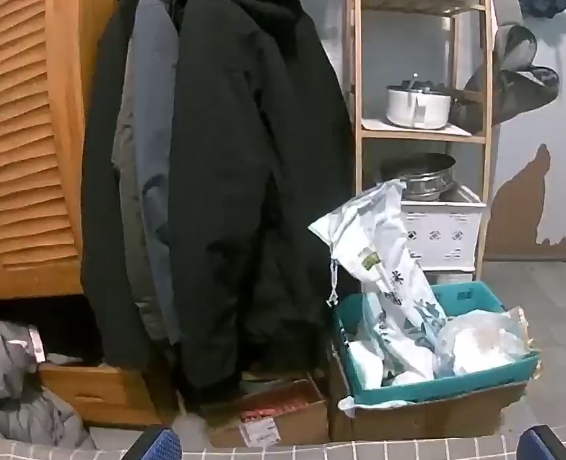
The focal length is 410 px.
the spot at (188, 207) observed depth ... 0.614m
distance between the spot at (188, 207) and the spot at (285, 404) ... 0.513m
the spot at (516, 405) camera depth ... 0.915m
camera range to the spot at (89, 85) ... 0.658m
Distance (the spot at (89, 85), the spot at (557, 260)) ... 2.063m
lens-to-spot at (190, 272) distance ... 0.622m
farther one between the spot at (557, 260) and the spot at (285, 404) ... the spot at (557, 260)
